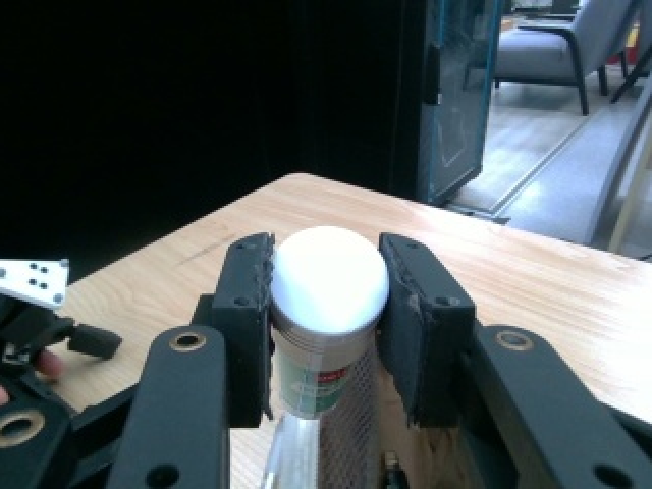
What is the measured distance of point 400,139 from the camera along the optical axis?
144.6 centimetres

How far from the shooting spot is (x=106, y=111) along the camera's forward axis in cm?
99.8

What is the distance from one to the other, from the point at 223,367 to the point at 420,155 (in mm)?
1529

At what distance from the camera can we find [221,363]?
2.51 inches

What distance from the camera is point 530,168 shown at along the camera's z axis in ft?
7.424

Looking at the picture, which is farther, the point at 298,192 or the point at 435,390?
the point at 298,192

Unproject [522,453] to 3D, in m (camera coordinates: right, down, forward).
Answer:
(0.024, 0.026, 0.056)

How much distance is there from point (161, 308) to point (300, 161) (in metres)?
1.264

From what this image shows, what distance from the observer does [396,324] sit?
8.9 cm

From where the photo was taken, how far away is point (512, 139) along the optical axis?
2609 mm

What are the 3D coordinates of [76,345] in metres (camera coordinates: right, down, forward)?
(-0.209, 0.085, 0.353)

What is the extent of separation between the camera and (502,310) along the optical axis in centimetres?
41.3

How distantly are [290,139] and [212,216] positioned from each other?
100.6cm

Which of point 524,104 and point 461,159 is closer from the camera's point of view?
point 461,159

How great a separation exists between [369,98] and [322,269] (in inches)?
54.59

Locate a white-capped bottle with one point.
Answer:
(327, 296)

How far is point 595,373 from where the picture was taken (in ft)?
1.144
